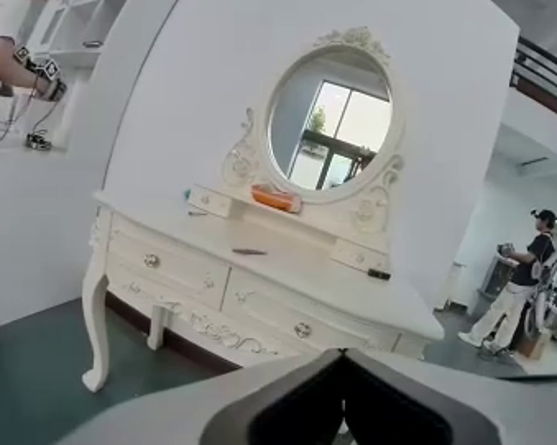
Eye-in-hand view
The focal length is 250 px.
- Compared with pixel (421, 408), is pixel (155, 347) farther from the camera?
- yep
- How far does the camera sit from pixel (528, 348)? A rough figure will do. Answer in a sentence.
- Looking through the camera, pixel (528, 348) is about 85 in away.
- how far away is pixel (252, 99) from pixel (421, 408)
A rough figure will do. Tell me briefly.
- Straight-line distance, pixel (421, 408) to pixel (252, 99): 41 in.
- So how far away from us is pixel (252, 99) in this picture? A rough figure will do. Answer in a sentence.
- The distance between the lens and pixel (252, 99) is 37 in.
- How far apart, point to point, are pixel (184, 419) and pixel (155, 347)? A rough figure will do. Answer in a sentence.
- The distance of pixel (184, 419) from pixel (155, 347) is about 53 in.
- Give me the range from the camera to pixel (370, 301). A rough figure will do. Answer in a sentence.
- The estimated depth of pixel (370, 301) from the camera is 20 in.
